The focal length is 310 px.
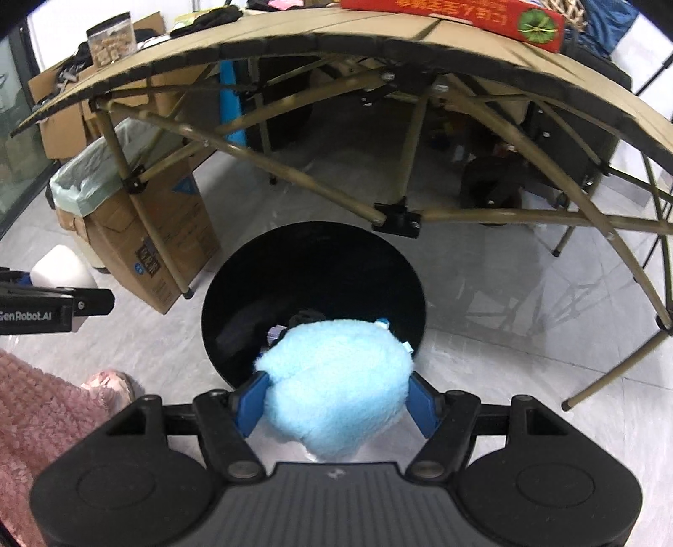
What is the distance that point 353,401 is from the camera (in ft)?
0.376

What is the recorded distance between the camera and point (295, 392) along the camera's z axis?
11.7 cm

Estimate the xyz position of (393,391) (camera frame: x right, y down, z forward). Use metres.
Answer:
(0.022, 0.035, 0.120)

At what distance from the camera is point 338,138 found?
39.55 inches

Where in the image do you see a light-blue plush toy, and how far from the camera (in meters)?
[337,379], 0.118 meters

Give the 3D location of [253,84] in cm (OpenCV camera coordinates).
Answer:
(-19.6, -51.0, 57.5)

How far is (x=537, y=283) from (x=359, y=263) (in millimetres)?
526

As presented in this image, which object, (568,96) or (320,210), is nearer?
(568,96)

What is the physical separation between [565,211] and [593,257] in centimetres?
72.2

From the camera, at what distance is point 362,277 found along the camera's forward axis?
387 millimetres

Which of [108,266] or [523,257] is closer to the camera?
[108,266]

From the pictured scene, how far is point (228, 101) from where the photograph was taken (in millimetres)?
842

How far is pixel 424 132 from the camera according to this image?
1.041 metres

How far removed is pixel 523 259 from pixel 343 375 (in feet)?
2.435

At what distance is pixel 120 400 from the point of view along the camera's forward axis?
430mm

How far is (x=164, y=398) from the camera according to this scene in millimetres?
509

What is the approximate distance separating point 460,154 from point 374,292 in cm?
85.6

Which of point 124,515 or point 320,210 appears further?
point 320,210

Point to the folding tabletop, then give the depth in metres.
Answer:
(379, 46), 0.108 metres
